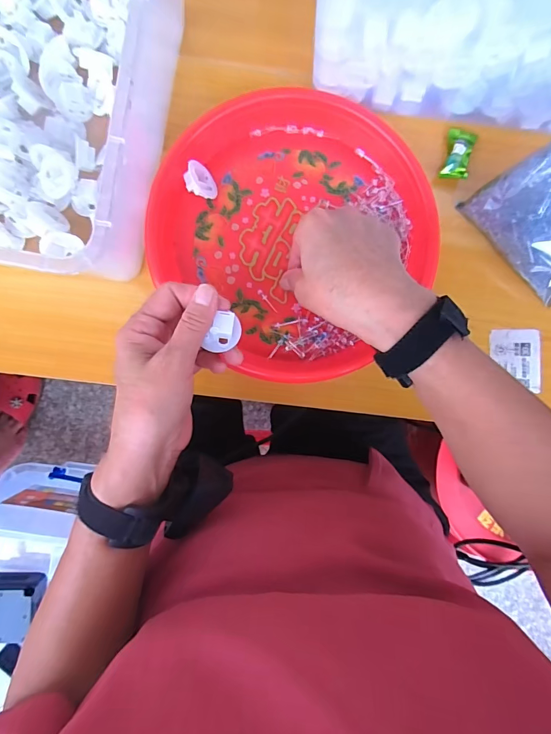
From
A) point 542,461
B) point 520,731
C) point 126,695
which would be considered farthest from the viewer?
point 542,461

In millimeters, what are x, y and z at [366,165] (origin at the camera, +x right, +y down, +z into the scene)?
(82, -183, 356)

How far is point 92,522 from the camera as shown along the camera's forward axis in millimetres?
245

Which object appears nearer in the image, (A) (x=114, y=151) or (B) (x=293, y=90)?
(A) (x=114, y=151)

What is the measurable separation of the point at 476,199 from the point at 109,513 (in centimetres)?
38.7

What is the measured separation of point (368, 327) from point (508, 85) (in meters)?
0.244

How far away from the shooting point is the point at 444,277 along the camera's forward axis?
1.250 ft

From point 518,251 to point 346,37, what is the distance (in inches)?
8.53

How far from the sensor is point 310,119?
13.74 inches

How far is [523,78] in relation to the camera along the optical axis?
0.980 ft

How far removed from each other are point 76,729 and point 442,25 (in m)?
0.470

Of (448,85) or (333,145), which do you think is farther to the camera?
(333,145)

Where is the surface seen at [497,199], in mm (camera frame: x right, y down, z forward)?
(186, -140, 329)

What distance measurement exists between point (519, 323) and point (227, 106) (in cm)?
32.9

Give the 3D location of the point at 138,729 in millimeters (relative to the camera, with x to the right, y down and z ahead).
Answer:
(-66, 176, 183)

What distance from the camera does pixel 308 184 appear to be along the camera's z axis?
1.147ft

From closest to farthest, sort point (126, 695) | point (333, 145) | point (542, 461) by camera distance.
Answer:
1. point (126, 695)
2. point (542, 461)
3. point (333, 145)

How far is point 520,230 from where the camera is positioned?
0.325 metres

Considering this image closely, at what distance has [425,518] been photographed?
1.240 feet

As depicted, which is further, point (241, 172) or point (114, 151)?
point (241, 172)

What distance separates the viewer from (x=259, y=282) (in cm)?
34.6

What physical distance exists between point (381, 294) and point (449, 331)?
4.6 centimetres

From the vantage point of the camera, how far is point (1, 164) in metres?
0.314
